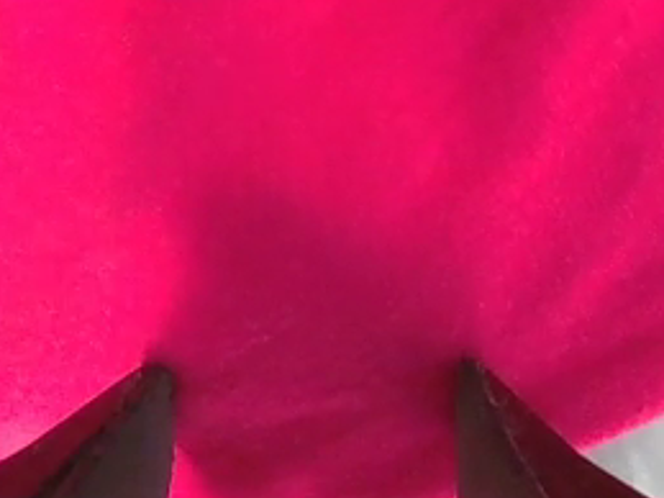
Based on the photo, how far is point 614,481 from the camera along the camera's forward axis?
0.10m

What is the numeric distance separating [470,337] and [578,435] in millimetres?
24

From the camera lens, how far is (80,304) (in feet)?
0.47

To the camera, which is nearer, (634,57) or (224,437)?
(634,57)

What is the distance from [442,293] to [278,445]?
3.7cm

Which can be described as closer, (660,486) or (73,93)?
(73,93)

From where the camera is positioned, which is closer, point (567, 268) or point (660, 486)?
point (567, 268)

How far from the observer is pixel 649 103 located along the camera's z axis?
0.12m

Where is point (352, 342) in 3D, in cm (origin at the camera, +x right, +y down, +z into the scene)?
(0.3, 1.3, 14.5)

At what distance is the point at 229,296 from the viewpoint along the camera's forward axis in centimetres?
14.2

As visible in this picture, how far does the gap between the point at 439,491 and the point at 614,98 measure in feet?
0.23

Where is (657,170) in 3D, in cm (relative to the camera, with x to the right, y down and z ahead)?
(4.1, -1.0, 12.7)

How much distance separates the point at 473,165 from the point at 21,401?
7.8 cm

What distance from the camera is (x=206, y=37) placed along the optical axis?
122 millimetres

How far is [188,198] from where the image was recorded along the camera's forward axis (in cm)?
13.4

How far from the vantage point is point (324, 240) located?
0.14 m

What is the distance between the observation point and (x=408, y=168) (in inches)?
5.10

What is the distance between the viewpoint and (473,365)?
142 mm

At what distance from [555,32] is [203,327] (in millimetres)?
63

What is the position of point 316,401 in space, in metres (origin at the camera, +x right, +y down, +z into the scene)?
(-0.002, 0.023, 0.151)
